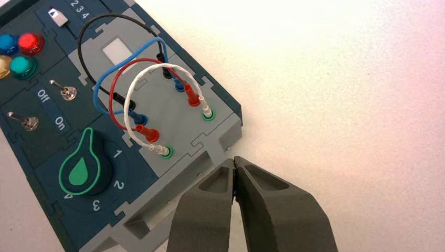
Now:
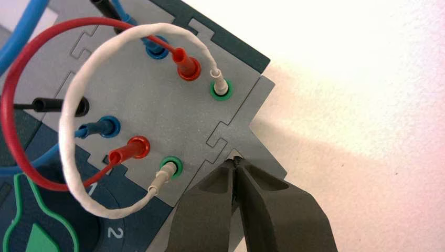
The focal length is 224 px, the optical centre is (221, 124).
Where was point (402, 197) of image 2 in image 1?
[378, 88]
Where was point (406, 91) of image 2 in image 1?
[357, 26]
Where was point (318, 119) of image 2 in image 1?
[304, 49]
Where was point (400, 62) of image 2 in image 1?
[347, 13]
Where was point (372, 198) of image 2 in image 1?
[356, 92]
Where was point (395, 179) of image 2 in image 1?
[369, 77]
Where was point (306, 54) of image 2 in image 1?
[288, 17]
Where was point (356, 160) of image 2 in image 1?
[337, 69]
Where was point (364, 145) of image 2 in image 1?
[339, 59]
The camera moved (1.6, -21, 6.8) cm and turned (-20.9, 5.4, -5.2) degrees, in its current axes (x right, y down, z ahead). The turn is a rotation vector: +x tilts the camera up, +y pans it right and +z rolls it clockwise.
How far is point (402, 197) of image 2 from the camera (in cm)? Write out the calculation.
Same point in image 1: (378, 88)
Lens distortion: small
Corrected for the turn = (378, 88) rotated by (20.9, -5.4, 5.2) degrees = (371, 16)
Shift in y = 16 - 197 = -181 px
Pixels from centre = 16 - 124 = -108 px
Depth = (focal length * move down - pixels from centre * move ahead) / shift = (224 * (-21) - (-108) * 6.8) / (-181) = (-4704 - (-734.4)) / (-181) = -3969.6 / (-181) = 21.9 cm
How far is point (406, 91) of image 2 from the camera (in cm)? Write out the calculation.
Same point in image 1: (357, 26)
Lens distortion: small
Corrected for the turn = (357, 26) rotated by (20.9, -5.4, 5.2) degrees = (373, -69)
Shift in y = -69 - 91 = -160 px
Pixels from centre = -69 - 124 = -193 px
Depth = (focal length * move down - pixels from centre * move ahead) / shift = (224 * (-21) - (-193) * 6.8) / (-160) = (-4704 - (-1312.4)) / (-160) = -3391.6 / (-160) = 21.2 cm
